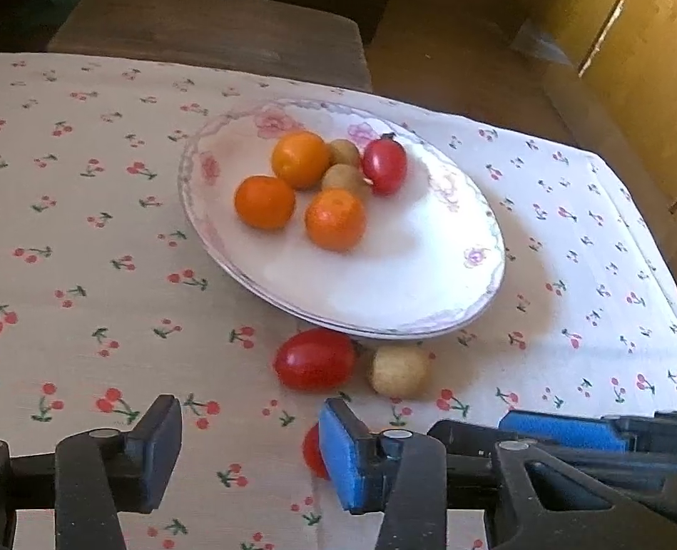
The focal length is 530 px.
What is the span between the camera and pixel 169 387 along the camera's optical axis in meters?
0.222

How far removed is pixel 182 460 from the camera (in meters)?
0.204

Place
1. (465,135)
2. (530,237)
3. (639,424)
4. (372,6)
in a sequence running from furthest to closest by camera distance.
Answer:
(372,6)
(465,135)
(530,237)
(639,424)

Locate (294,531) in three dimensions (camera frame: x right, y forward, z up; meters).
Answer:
(-0.015, 0.201, -0.105)

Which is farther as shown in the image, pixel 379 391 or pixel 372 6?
pixel 372 6

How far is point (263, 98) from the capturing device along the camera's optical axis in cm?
38.2

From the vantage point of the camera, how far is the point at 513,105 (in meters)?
1.106

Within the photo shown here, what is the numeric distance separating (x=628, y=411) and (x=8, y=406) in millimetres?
346

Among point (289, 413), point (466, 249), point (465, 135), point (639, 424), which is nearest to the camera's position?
point (639, 424)

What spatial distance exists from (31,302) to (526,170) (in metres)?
0.384

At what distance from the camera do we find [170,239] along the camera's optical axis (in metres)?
0.275

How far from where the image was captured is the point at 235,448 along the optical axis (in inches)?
8.50

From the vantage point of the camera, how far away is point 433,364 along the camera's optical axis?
27.7 cm

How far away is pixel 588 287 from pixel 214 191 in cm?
26.8

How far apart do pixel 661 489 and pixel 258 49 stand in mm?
440

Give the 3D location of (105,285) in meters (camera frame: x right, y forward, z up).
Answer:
(-0.113, 0.243, -0.005)

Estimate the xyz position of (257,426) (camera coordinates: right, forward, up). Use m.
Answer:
(-0.035, 0.225, -0.067)

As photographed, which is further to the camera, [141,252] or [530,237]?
[530,237]

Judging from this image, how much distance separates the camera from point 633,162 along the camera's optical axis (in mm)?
914

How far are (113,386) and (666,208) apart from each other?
0.943m

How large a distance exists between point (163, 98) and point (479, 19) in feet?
4.188

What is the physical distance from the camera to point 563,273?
0.362 meters

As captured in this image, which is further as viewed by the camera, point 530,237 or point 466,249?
point 530,237
